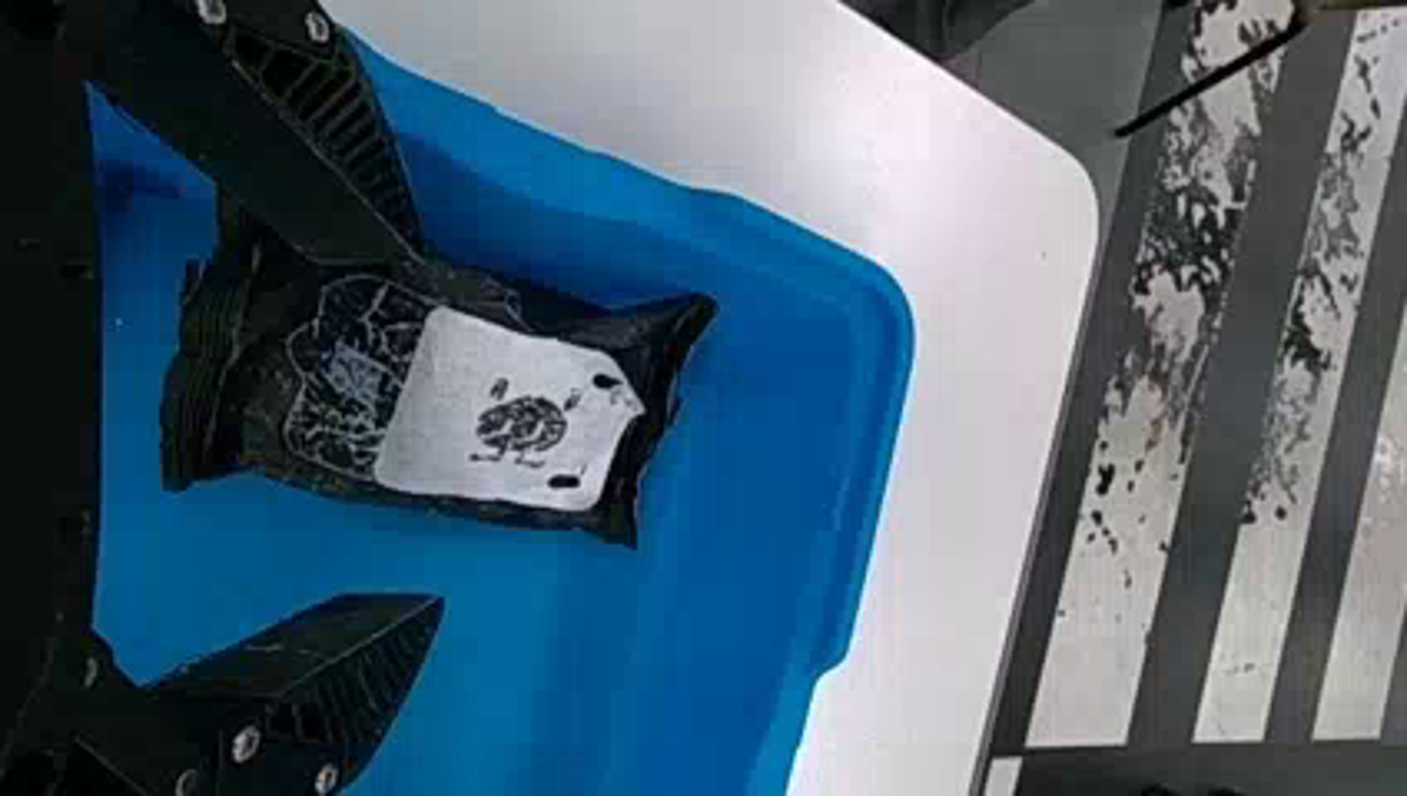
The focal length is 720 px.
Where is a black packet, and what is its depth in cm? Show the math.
Location: (416, 386)
Endpoints: (407, 504), (456, 267)
Span in the image = sqrt((456 - 407)^2 + (504 - 267)^2) = 242 px
Real span: about 6.6 cm
Distance from the camera = focal length * real span / span in the image = 720 * 6.6 / 242 = 19.6 cm
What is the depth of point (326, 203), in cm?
12.9
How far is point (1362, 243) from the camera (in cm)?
216.9
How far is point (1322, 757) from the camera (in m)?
2.380
